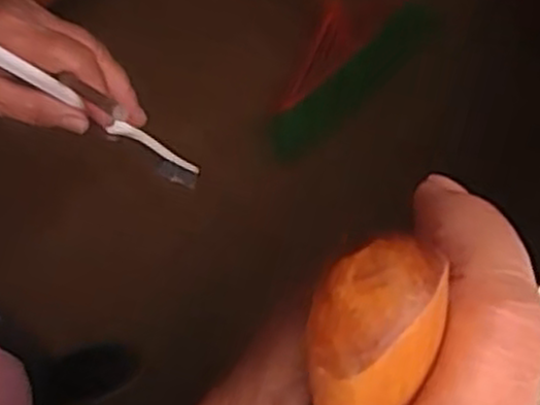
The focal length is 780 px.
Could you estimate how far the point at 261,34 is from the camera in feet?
4.670

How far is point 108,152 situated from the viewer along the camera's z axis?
1570 mm

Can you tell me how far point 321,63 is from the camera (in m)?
1.416

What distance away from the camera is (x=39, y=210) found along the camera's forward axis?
158.7cm

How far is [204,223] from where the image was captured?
159.7cm

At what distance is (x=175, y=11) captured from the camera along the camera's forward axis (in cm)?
142.9

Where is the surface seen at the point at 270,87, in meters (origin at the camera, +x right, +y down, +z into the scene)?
(0.001, -0.202, 1.429)

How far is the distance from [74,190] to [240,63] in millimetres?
431

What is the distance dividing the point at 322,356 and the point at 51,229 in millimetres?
1547

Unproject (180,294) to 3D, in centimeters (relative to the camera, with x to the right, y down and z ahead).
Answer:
(-18.4, 19.1, 160.4)

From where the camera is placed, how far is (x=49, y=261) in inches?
62.87

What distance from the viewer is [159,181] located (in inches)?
62.34

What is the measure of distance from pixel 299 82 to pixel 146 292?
1.755 ft

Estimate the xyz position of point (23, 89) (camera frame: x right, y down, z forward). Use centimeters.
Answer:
(-12.8, -5.8, 41.4)

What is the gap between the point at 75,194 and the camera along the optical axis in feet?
5.191

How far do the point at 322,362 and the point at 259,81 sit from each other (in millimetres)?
1342
